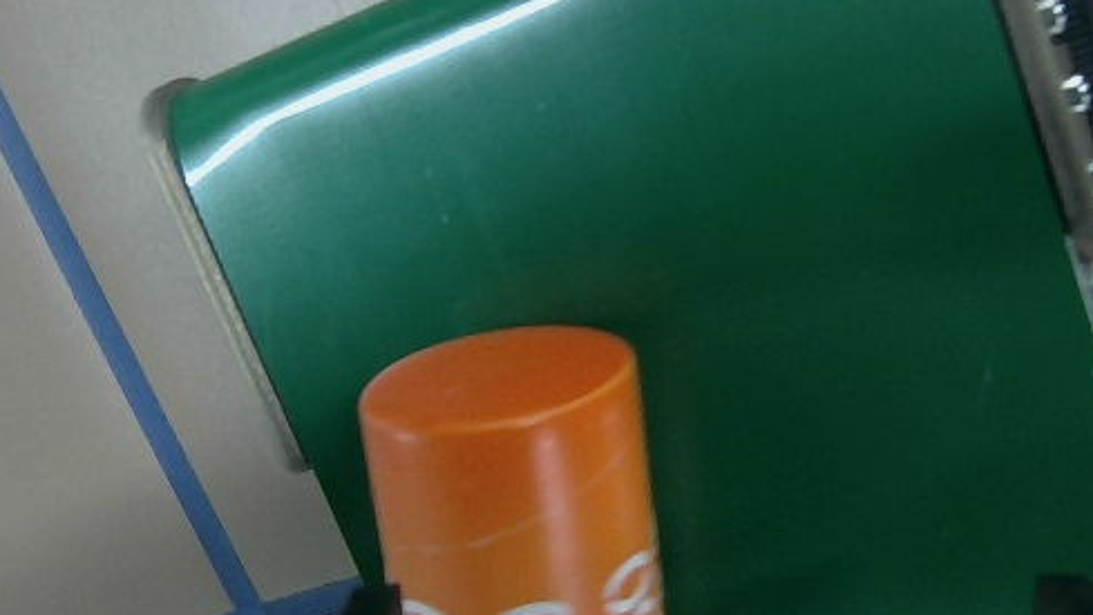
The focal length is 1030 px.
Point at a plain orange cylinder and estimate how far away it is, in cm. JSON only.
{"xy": [506, 461], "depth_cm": 16.3}
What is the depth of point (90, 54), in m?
0.289
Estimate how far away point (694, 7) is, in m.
0.183
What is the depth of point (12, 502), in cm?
32.9
